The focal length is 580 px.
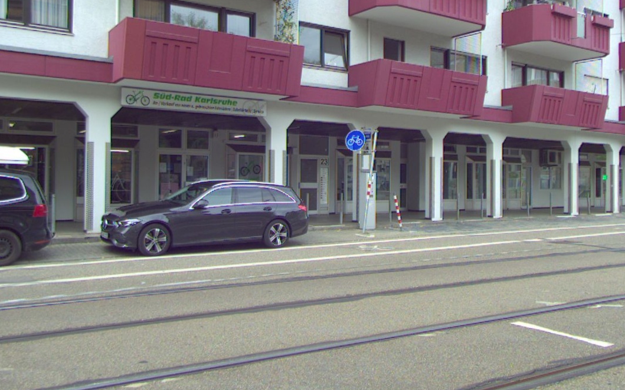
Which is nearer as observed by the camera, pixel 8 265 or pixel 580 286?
pixel 580 286

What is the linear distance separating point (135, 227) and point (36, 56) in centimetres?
435

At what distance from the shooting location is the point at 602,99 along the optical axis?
2630 cm

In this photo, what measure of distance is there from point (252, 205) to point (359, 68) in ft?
20.9

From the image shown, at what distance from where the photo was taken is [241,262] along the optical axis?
9925 mm

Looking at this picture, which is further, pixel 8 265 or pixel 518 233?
pixel 518 233

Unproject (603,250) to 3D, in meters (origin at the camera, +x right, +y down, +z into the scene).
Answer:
(5.87, 1.06, 12.09)

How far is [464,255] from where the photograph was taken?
10.8 m

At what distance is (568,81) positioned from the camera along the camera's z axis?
2463 cm

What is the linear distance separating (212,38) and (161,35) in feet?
4.32

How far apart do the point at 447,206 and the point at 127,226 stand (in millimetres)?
17063

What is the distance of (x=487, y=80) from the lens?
70.9 ft

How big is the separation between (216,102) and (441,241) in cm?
665

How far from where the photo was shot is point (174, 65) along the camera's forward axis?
13.2m

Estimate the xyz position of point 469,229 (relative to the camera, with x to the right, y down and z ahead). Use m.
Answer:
(4.43, 0.92, 16.74)

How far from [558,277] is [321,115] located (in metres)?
9.92

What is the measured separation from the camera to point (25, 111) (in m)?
16.0

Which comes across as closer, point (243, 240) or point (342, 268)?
point (342, 268)

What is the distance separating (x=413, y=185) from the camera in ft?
83.2

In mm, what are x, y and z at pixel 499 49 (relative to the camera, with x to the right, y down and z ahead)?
(7023, -5297, 22042)

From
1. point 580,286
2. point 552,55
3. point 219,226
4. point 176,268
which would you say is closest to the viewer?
point 580,286

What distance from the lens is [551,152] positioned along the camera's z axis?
30.0 metres

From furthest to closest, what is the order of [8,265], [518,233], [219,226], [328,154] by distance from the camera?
[328,154] > [518,233] > [219,226] > [8,265]
